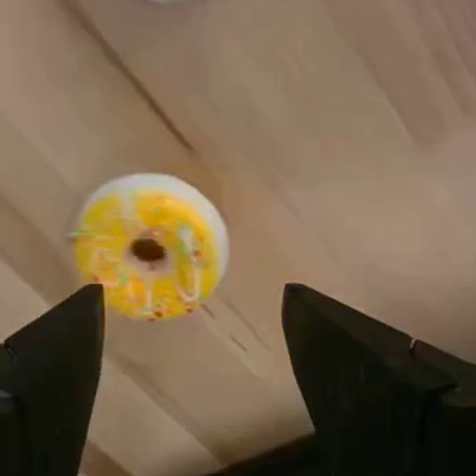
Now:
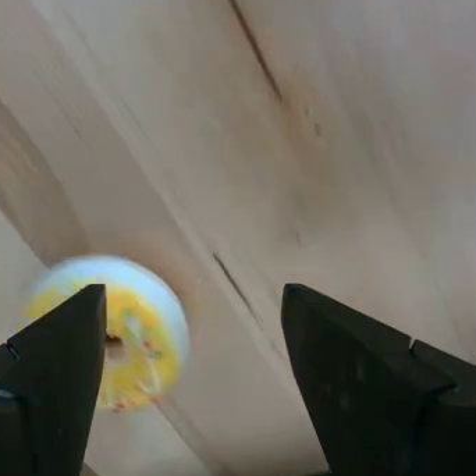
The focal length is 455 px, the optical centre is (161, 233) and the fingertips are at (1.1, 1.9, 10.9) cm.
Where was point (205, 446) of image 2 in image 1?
[204, 430]
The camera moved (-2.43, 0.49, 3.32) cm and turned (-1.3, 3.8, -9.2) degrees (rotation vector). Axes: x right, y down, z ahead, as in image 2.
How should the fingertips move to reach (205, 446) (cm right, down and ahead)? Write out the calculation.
In image 1: (204, 430)
Lens distortion: small
With the camera's turn undone = (204, 430) rotated by (1.3, -3.8, 9.2) degrees = (143, 419)
Disparity in x = 143 - 205 = -62 px
Pixels from centre = 143 - 161 = -18 px
Depth = (focal length * move right - pixels from centre * move ahead) / disparity = (455 * (-2.43) - (-18) * 3.32) / (-62) = (-1105.65 - (-59.76)) / (-62) = -1045.89 / (-62) = 16.9 cm
Right of the camera = (x - centre x) * depth / focal length = (205 - 161) * 16.9 / 455 = 1.6 cm
Down from the camera = (y - centre y) * depth / focal length = (446 - 233) * 16.9 / 455 = 7.9 cm
From the fingertips = (right, down, depth) - fingertips = (1.6, 7.9, 16.9) - (1.1, 1.9, 10.9) = (0.5, 6.0, 6.0) cm
Would the fingertips close on that exact spot? no
